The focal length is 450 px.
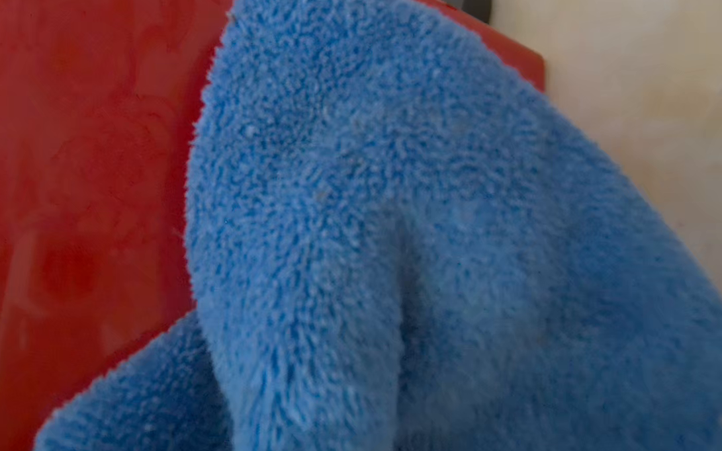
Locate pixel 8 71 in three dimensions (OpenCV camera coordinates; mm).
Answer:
(-75, -31, 86)

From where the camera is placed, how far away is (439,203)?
8.0cm

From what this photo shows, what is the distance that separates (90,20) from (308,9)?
0.173 feet

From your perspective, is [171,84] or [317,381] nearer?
[317,381]

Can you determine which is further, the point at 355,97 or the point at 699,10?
the point at 699,10

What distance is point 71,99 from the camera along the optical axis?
0.092 meters

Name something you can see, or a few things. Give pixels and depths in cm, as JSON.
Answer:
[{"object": "blue cloth", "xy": [412, 219], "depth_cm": 7.8}]

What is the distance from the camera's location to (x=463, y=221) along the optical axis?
81 mm

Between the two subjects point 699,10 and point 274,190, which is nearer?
point 274,190

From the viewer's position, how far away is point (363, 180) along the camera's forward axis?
0.248 feet

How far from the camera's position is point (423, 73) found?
0.278 ft

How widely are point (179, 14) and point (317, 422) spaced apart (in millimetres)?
95

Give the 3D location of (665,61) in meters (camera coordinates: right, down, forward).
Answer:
(0.096, -0.049, 0.153)

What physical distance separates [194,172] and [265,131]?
15 mm

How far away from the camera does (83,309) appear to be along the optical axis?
9.0 centimetres

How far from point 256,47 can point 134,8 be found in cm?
4.2

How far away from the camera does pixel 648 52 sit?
0.157 meters

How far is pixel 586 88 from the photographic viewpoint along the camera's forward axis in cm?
17.1
